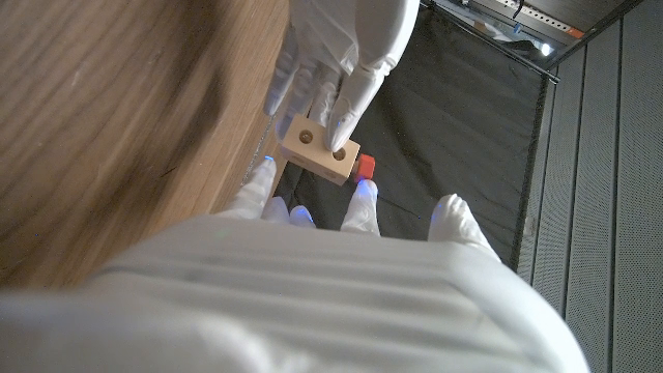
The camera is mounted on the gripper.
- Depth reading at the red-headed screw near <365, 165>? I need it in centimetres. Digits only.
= 19.7
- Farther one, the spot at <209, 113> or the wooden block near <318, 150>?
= spot at <209, 113>
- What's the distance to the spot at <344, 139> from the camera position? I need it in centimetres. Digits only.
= 18.5
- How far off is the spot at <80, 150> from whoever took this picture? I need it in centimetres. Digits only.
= 14.8
